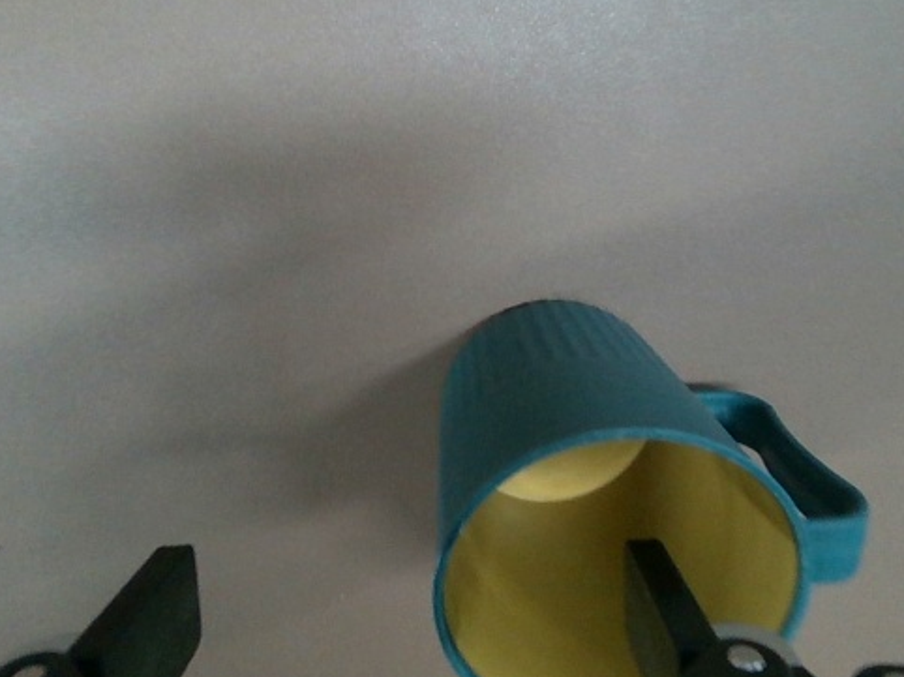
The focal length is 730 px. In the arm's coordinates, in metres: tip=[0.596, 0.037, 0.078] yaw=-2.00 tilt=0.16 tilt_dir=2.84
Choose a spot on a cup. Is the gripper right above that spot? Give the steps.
Cup: at (608, 511)
Spot straight below the gripper: (421, 400)
Gap right in the image ≈ 0.062 m
Gap up in the image ≈ -0.034 m
Image right, in the arm's axes = (cos(yaw), sin(yaw)) = (cos(-2.00), sin(-2.00)) = (-0.416, -0.909)
Image up, in the arm's axes = (-sin(yaw), cos(yaw)) = (0.909, -0.416)
Move = gap right × image right + gap up × image up = 0.062 × (-0.416, -0.909) + (-0.034) × (0.909, -0.416) = (-0.057, -0.042) m
Target = tip + move = (0.596, 0.037) + (-0.057, -0.042) = (0.539, -0.005) m
Distance to move = √((-0.057)² + (-0.042)²) = 0.071 m
Lined up (within 0.02 m)? 0.071 ≥ 0.02, so no
